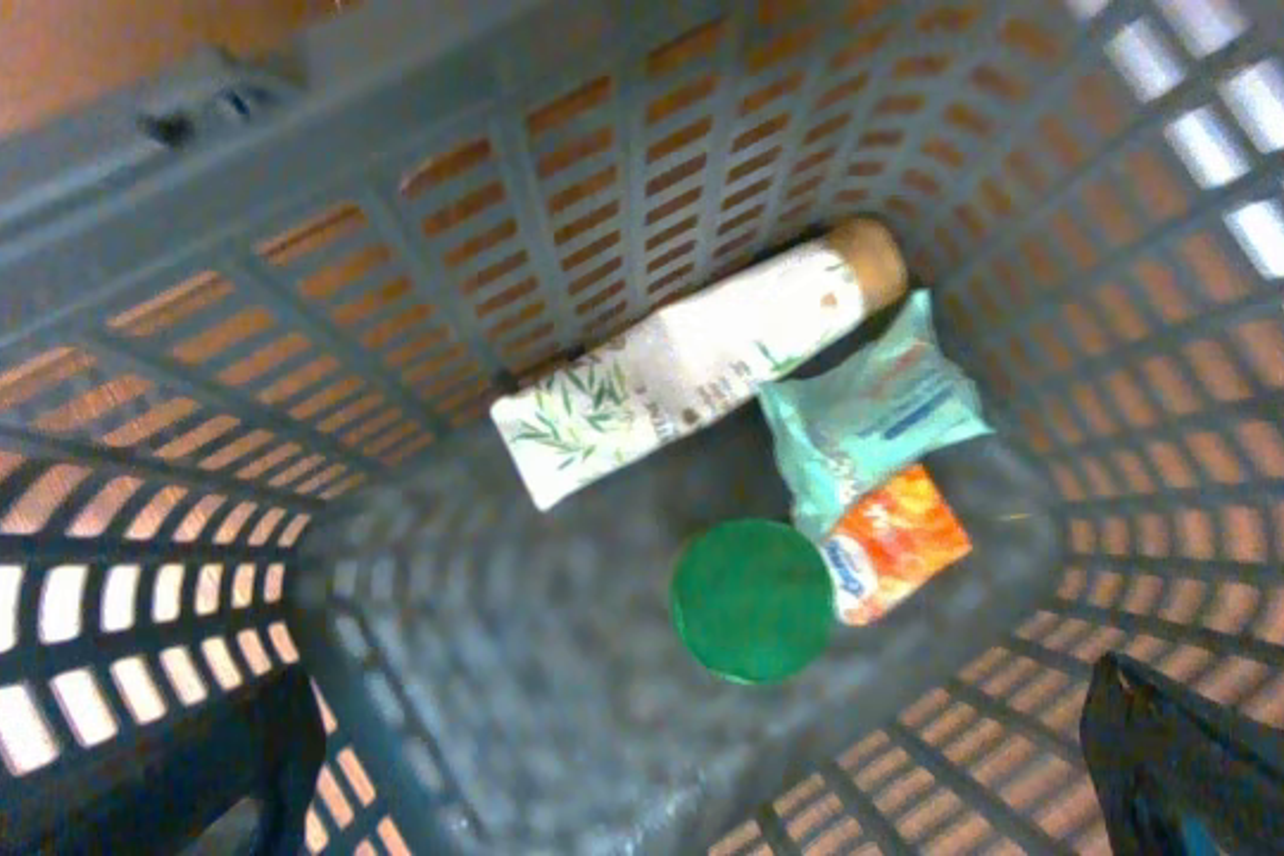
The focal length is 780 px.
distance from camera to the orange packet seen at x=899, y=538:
377 mm.
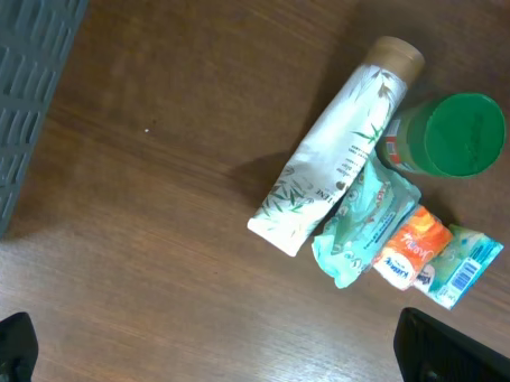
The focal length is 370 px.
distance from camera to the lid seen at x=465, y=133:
280 mm.
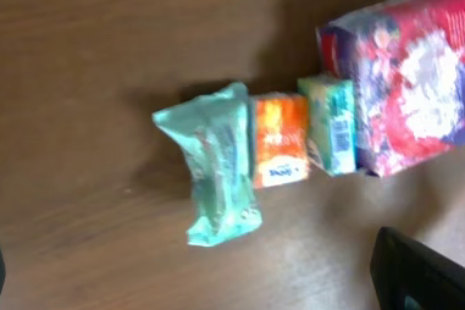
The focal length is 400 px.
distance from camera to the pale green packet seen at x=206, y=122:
303 mm.
